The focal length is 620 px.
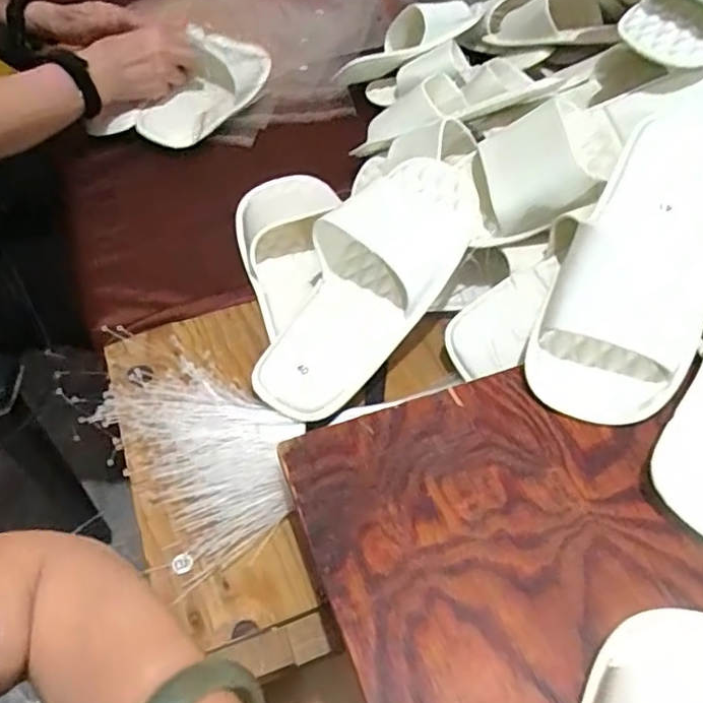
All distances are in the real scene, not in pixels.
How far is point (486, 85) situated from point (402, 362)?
35.8 cm

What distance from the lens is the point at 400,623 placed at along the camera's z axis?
0.334 m

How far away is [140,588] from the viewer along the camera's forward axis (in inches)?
11.84

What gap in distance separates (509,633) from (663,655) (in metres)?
0.074

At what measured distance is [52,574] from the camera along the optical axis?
29.8 cm

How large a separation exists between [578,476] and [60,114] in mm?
629

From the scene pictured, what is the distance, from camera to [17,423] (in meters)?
0.746

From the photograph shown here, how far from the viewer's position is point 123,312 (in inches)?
21.98

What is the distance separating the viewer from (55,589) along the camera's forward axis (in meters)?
0.291

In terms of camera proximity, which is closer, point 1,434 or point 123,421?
point 123,421

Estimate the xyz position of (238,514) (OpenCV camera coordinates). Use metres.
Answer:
(-0.075, 0.109, 0.417)

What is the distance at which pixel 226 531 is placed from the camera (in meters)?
0.413

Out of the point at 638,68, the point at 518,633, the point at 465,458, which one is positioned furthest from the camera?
the point at 638,68

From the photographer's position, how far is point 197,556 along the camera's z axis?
40.5 cm

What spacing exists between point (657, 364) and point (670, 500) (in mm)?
98

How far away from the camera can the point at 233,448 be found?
0.443 m

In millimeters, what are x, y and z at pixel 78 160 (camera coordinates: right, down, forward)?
(-309, -217, 709)

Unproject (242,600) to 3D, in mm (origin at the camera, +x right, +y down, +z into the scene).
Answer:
(-69, 157, 394)

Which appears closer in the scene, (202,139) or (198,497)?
(198,497)

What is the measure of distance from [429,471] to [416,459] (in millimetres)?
12

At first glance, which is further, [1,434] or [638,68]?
[1,434]

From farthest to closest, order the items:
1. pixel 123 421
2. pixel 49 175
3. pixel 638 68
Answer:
pixel 49 175 > pixel 638 68 > pixel 123 421

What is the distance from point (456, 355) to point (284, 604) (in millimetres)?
234
